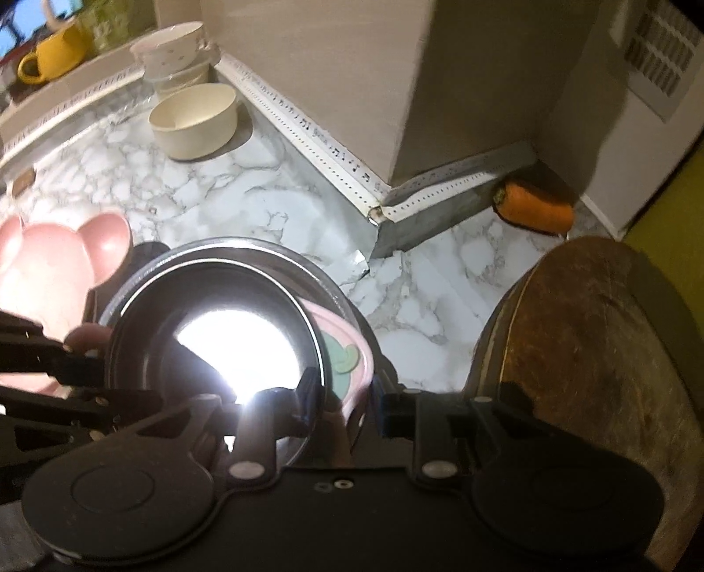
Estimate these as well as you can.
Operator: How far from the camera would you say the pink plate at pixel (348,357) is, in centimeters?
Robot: It's about 14.1 cm away.
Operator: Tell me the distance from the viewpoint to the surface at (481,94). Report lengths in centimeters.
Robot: It's about 18.8 cm away.
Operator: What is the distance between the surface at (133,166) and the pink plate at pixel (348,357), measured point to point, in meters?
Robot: Looks like 0.385 m.
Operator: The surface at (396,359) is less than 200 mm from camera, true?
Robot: No
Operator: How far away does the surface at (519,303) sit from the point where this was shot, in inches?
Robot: Maybe 8.1 in.
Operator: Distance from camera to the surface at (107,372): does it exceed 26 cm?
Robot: No
